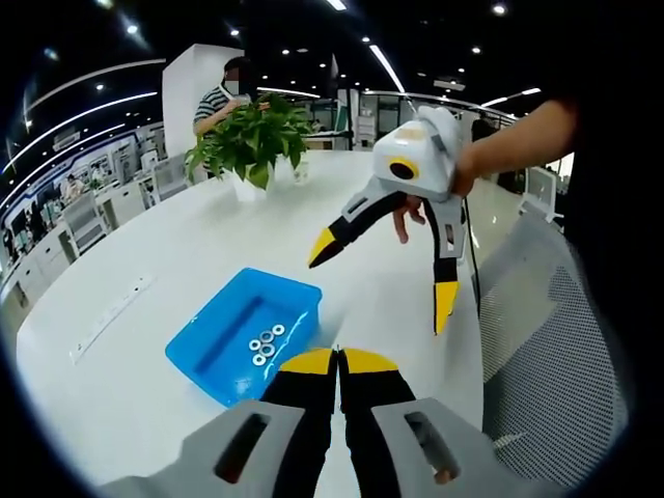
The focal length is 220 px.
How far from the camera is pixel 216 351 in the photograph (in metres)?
0.225

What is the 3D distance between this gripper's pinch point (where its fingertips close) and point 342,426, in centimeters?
12.1

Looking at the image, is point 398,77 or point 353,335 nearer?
point 353,335

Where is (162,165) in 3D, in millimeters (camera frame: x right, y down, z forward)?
(-1936, -946, 1728)

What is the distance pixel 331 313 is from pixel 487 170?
0.895 ft

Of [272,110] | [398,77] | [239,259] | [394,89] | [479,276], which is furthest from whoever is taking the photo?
[394,89]

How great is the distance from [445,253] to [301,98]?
630.3cm

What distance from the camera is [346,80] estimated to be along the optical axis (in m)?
4.134

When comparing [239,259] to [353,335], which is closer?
[353,335]

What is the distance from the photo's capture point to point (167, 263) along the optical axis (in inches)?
15.18

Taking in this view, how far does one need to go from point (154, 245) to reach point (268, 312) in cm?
45.1

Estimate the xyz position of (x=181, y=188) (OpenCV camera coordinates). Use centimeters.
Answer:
(-175.0, -70.1, 194.6)

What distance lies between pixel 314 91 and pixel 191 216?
5.539 m

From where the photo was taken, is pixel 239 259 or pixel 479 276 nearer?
pixel 479 276

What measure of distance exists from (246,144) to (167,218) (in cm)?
41.1

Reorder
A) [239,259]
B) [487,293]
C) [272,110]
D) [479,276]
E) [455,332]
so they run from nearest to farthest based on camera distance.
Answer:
[455,332] < [487,293] < [479,276] < [239,259] < [272,110]

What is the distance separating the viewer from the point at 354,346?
0.247m

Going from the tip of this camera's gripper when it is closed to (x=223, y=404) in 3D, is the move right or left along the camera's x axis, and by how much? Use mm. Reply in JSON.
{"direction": "left", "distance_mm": 99}

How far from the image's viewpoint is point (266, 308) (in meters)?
0.293

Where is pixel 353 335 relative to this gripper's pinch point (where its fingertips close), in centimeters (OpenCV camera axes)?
(1.7, 4.8, 14.5)

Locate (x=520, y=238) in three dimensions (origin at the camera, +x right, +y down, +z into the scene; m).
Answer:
(0.294, -0.020, 0.261)

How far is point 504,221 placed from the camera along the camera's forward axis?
2411 millimetres

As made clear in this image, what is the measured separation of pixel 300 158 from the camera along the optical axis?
25.57 inches

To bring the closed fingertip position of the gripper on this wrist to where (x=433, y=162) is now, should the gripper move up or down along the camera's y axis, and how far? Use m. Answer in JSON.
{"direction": "up", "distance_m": 0.130}

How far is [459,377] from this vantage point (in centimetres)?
19.6

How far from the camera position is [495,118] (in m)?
4.032

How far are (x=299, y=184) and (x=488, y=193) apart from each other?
4.244 metres
